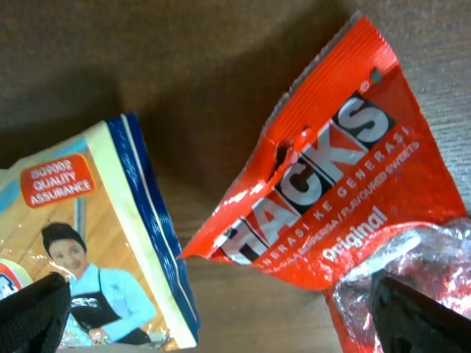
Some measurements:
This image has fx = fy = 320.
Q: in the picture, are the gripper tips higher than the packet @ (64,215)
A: No.
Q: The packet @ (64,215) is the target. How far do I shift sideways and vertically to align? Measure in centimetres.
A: 6.5 cm to the left and 0.1 cm up should do it.
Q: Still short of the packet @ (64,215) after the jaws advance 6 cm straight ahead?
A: No.
